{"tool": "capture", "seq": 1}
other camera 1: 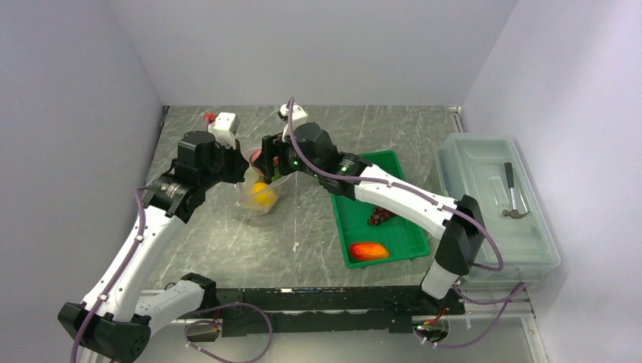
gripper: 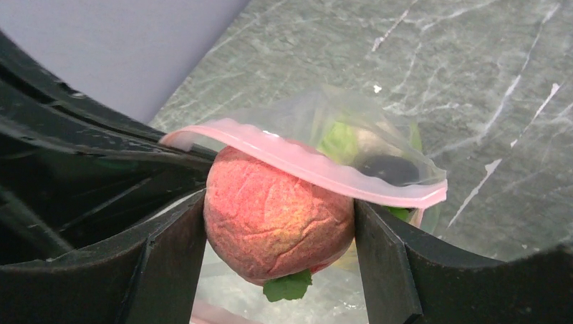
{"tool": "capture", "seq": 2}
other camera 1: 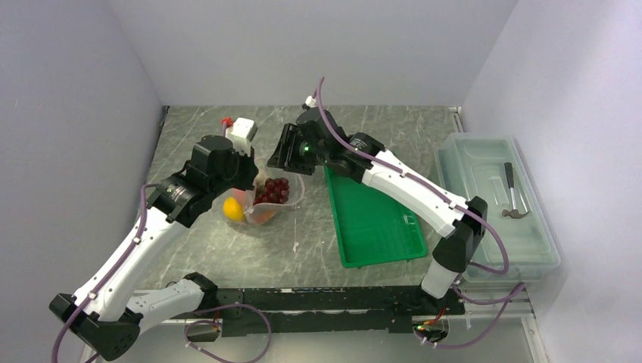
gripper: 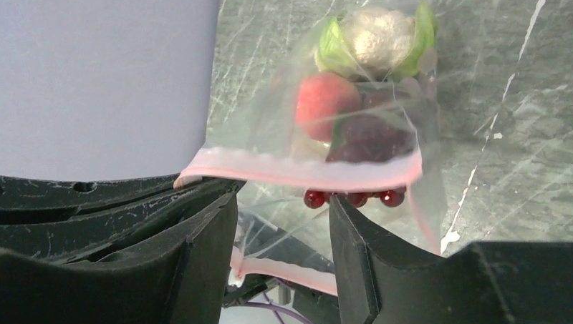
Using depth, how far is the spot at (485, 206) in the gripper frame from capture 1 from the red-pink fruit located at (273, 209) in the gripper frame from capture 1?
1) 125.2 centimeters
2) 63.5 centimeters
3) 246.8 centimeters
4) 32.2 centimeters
4)
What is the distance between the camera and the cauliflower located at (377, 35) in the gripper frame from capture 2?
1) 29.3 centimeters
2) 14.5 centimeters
1)
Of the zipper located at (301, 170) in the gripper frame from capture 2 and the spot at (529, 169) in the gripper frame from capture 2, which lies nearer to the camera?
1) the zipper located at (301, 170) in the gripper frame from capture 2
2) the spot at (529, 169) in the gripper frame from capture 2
1)
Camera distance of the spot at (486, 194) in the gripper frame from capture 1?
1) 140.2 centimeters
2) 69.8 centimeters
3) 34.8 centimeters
3)
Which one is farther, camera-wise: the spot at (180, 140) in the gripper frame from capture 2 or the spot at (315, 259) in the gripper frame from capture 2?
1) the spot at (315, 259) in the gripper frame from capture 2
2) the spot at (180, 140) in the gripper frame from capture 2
2)
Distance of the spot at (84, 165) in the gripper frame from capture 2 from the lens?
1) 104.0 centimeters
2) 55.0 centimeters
2)
